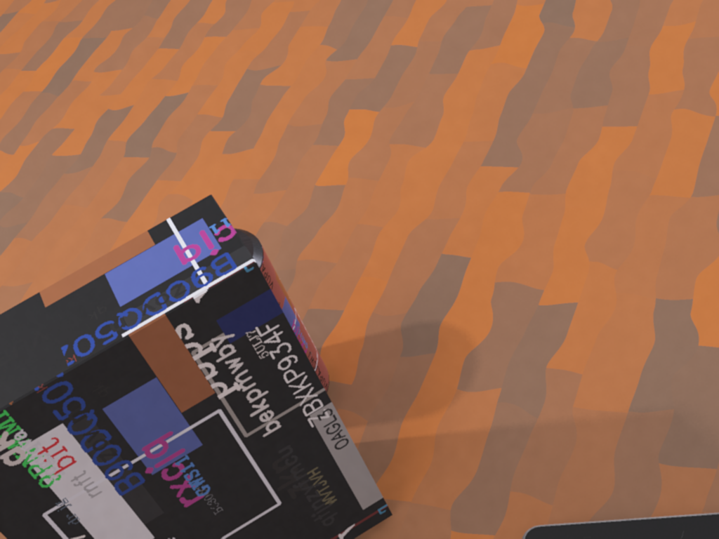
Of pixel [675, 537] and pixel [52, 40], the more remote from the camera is pixel [52, 40].
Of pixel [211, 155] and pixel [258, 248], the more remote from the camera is pixel [211, 155].
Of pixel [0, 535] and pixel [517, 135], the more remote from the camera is pixel [517, 135].
